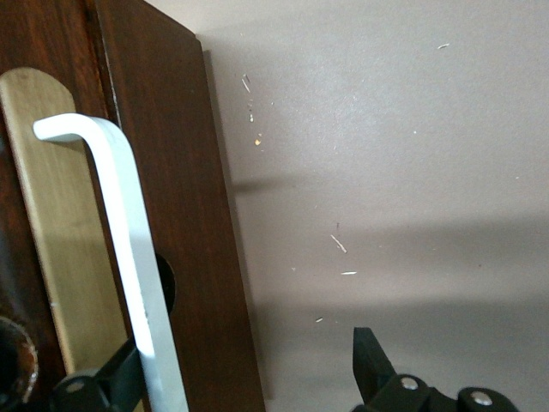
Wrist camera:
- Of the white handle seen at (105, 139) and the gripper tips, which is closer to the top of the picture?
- The white handle seen at (105, 139).
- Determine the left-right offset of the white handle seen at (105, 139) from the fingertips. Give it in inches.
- Left by 2.1 in.
